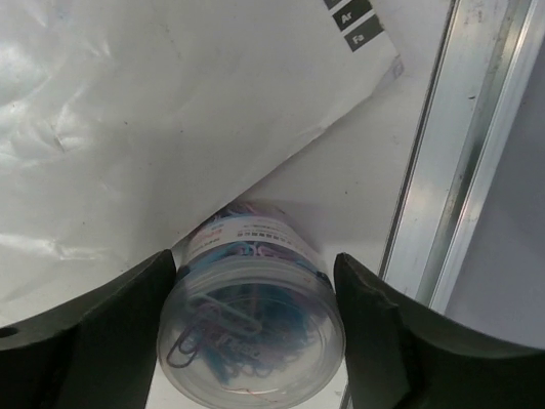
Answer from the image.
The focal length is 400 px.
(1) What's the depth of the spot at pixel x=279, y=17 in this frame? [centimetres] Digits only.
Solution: 12.5
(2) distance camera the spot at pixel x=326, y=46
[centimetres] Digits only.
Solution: 12.9
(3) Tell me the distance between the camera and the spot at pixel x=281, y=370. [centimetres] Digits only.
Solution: 12.7
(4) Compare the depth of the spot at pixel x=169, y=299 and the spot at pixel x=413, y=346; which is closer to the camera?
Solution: spot at pixel x=413, y=346
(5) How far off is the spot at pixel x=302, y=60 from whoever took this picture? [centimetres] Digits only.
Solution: 13.1
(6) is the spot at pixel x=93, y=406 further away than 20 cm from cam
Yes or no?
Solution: no
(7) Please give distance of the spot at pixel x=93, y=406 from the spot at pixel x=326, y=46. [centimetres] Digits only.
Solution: 11.8
